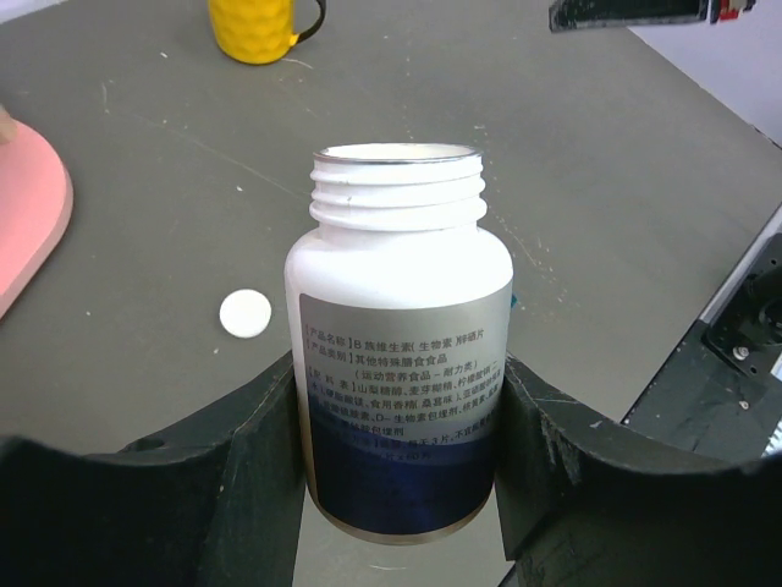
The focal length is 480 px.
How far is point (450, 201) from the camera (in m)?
0.09
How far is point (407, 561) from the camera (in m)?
0.36
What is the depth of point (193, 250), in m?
0.42
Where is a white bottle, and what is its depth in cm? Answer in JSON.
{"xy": [397, 286], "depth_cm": 8.6}
